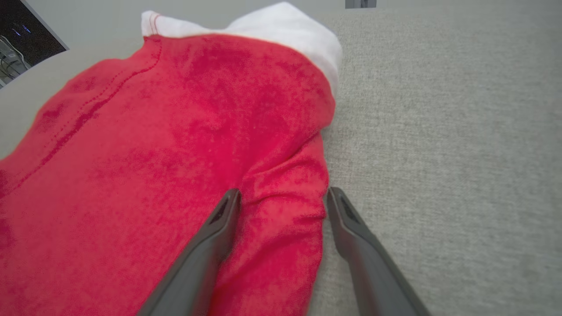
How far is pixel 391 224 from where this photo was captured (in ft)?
0.276

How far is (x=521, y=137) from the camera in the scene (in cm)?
9.6

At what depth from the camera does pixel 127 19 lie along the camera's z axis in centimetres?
64.2

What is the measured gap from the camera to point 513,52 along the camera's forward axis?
13.0 centimetres

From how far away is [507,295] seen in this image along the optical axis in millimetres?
66
